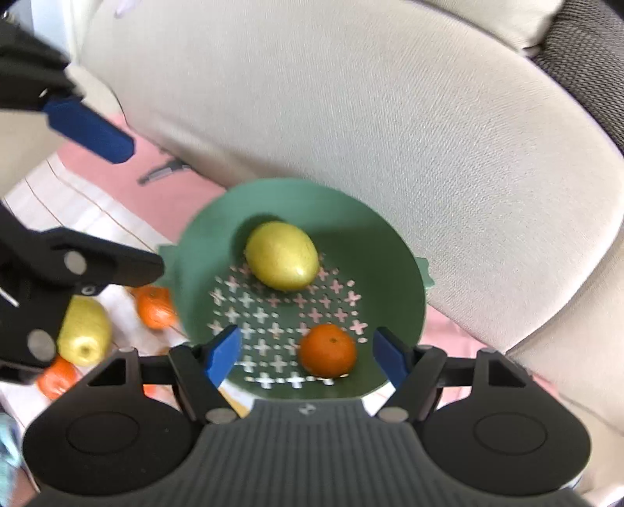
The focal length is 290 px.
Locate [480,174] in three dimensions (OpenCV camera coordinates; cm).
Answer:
(16.4, -8.4, 23.5)

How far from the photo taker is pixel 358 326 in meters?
0.270

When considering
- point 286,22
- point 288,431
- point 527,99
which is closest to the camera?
point 288,431

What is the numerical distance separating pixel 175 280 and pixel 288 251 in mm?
96

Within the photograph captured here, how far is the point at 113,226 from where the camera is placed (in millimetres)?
275

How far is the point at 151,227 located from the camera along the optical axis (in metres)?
0.286

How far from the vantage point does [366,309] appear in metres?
0.274

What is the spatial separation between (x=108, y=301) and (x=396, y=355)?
26.3cm

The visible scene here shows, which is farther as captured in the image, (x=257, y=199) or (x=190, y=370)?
(x=257, y=199)

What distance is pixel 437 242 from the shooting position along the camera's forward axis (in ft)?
0.940

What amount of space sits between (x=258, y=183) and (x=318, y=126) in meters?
0.095

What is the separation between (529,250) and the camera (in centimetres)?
24.4

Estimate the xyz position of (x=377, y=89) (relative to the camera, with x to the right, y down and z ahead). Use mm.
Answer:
(65, -166, 237)

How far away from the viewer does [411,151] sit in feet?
0.832

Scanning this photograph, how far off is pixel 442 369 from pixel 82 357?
240 mm

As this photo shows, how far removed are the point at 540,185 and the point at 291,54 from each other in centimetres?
28.7

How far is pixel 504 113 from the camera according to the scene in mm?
202

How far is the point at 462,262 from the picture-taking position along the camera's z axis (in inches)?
11.22

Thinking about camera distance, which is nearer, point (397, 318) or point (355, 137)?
point (397, 318)

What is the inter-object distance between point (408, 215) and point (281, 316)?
16.3cm

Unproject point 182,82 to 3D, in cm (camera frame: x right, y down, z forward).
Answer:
(-16.9, -24.1, 30.8)

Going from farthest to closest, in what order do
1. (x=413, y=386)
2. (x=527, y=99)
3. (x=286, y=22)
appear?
(x=286, y=22) → (x=527, y=99) → (x=413, y=386)

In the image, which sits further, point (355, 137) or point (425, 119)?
point (355, 137)
